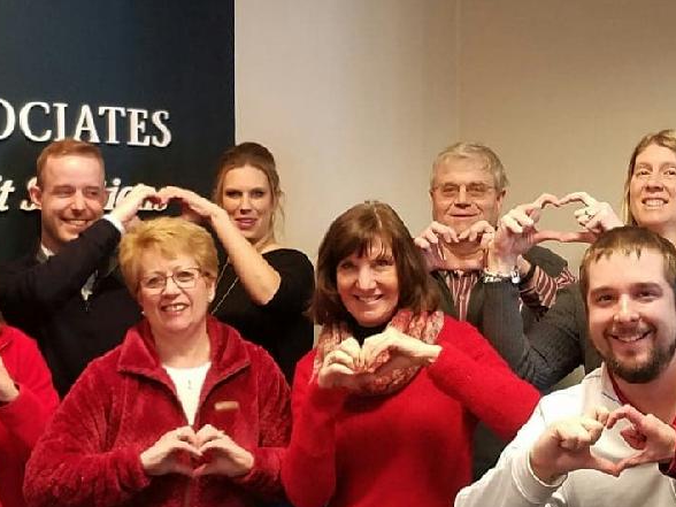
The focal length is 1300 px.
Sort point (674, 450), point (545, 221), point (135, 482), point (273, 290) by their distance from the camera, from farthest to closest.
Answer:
point (545, 221), point (273, 290), point (135, 482), point (674, 450)

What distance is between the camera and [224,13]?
3989mm

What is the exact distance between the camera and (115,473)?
2530mm

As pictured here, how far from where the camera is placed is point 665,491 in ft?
7.22

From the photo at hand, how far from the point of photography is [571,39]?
13.1ft

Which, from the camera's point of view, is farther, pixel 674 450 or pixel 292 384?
pixel 292 384

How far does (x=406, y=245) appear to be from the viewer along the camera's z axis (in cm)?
264

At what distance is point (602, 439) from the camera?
2.27 m

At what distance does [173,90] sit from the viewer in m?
3.87

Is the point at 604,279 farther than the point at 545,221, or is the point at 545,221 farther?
the point at 545,221

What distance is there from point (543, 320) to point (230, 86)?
142cm

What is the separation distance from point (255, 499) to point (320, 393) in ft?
1.13

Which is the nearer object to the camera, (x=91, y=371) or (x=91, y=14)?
(x=91, y=371)

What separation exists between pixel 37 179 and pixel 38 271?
1.39ft

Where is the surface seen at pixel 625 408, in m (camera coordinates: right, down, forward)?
(0.44, 0.24, 2.02)

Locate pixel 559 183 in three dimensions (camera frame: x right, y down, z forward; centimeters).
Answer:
(68, -21, 402)

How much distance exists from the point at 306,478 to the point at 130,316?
2.73 feet

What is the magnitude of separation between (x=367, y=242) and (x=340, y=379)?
321mm

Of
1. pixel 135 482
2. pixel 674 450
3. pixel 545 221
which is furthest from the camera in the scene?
pixel 545 221

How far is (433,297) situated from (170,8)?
5.24 ft

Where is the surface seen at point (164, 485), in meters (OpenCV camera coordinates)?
(-0.36, 0.48, 2.64)

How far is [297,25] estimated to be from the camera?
13.4 feet

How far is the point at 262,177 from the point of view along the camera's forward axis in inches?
130
